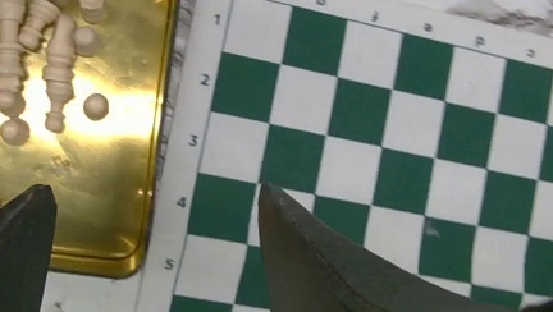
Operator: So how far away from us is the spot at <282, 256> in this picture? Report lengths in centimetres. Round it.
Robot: 12 centimetres
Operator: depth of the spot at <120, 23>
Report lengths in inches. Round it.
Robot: 12 inches
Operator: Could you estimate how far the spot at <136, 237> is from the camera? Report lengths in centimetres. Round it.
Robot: 31 centimetres
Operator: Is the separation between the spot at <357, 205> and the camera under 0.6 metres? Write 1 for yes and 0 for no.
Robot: 1
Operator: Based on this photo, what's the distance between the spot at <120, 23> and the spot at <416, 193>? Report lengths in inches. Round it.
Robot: 8 inches
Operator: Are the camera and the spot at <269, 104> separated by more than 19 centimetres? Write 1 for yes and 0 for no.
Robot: 1
